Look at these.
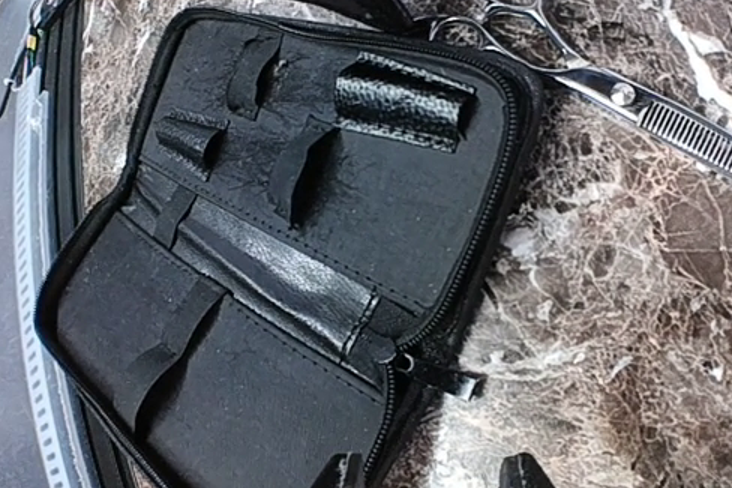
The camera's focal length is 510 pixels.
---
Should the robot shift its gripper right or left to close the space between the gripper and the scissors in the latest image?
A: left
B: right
B
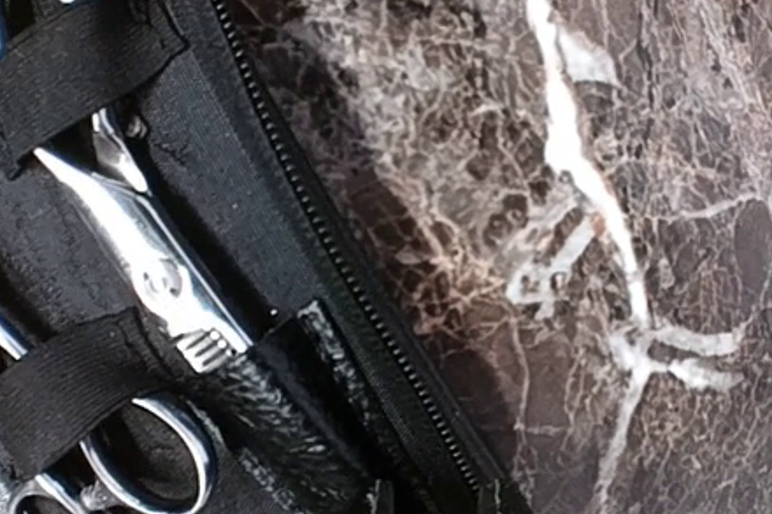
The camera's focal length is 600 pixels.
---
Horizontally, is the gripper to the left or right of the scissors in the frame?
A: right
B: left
A
